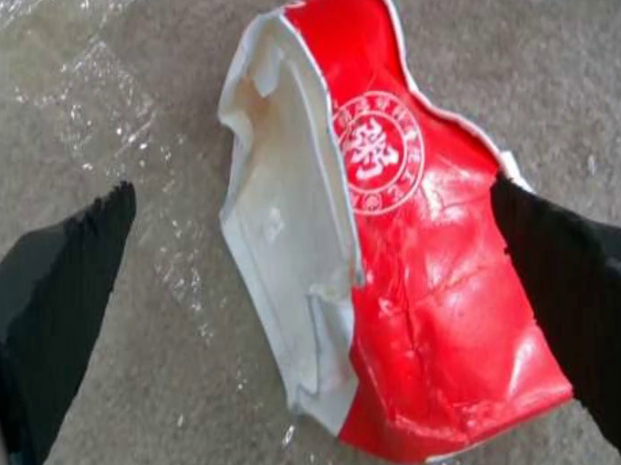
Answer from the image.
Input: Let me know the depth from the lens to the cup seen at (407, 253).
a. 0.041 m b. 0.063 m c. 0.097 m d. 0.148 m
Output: d
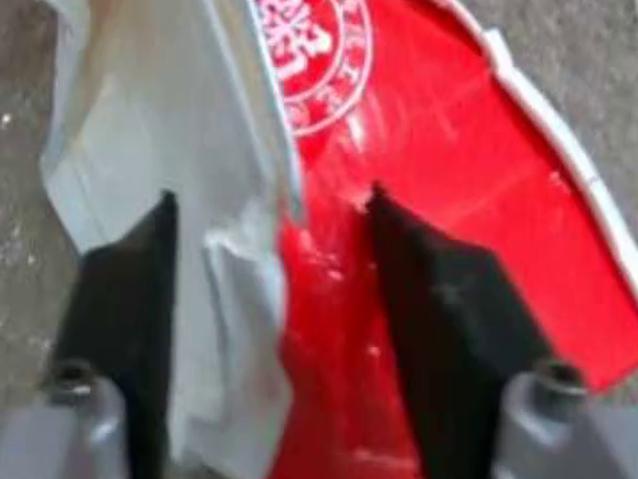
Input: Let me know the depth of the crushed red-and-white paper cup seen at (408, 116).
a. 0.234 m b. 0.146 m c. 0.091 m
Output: b
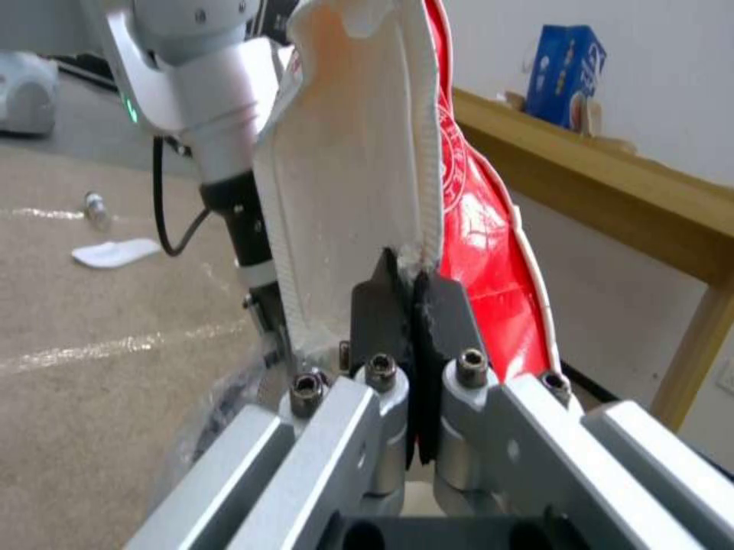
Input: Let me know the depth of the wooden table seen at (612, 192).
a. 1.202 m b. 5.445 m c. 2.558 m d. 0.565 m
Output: a
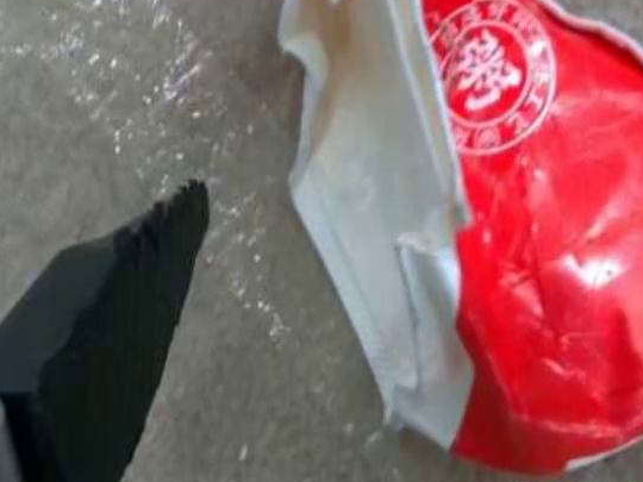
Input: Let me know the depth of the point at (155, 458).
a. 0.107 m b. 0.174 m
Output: b
